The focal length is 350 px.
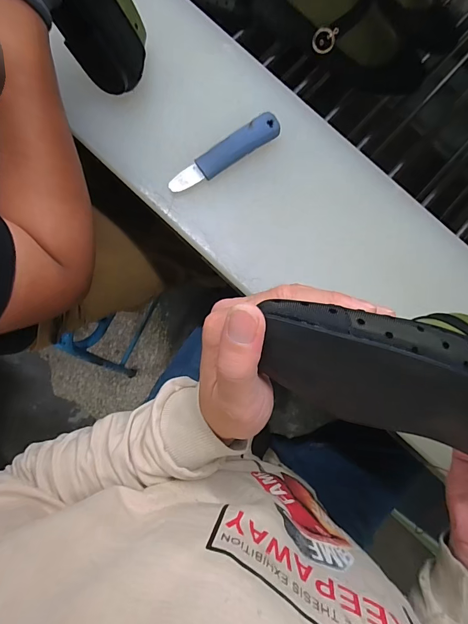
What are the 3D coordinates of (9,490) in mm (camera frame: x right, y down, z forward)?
(-180, 143, 283)

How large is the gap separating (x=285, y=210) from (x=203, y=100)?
18.0 cm

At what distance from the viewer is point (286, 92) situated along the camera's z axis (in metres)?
0.462

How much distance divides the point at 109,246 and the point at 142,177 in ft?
0.632

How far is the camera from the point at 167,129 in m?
0.451

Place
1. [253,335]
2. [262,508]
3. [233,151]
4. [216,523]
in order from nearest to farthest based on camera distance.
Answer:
[253,335], [216,523], [262,508], [233,151]

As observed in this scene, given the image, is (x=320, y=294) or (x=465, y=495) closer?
(x=320, y=294)

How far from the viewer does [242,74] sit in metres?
0.462

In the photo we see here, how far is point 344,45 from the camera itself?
48.2 cm

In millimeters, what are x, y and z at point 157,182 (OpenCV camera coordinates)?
(-95, -160, 436)

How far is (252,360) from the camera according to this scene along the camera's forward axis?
0.183 meters

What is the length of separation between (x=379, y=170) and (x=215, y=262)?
244mm

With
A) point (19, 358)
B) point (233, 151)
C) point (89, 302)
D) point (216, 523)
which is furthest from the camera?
point (19, 358)

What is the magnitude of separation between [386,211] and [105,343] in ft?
3.108

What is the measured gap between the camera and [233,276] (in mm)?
427

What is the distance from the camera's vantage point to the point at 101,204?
1.846 ft

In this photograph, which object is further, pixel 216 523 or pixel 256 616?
pixel 216 523

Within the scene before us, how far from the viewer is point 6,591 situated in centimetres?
16.7

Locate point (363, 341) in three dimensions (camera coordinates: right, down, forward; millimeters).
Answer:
(64, 14, 175)

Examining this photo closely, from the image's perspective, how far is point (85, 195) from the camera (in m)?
0.348

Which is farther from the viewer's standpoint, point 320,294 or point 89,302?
point 89,302

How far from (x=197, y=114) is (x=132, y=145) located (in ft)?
0.306

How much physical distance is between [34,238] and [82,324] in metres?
0.317
